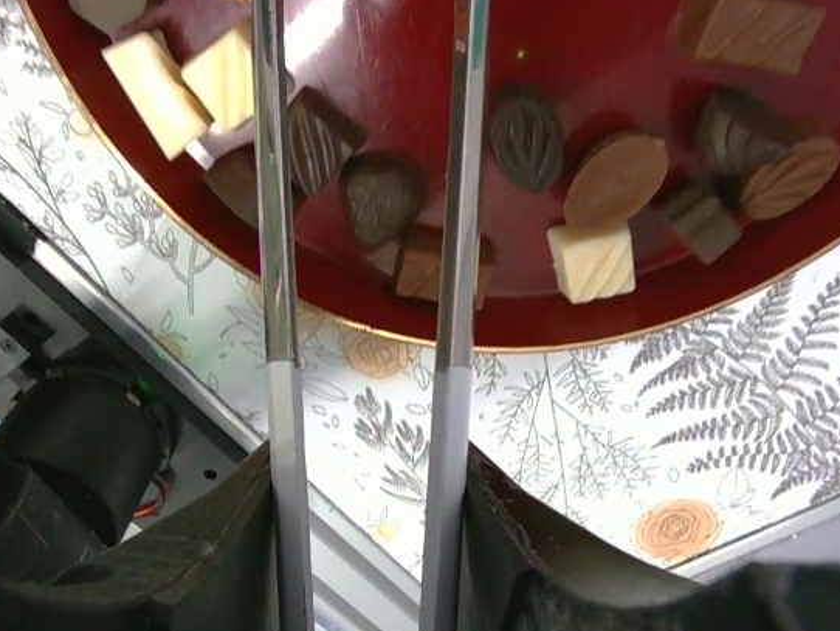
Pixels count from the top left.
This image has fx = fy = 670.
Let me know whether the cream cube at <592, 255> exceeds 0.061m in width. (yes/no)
no
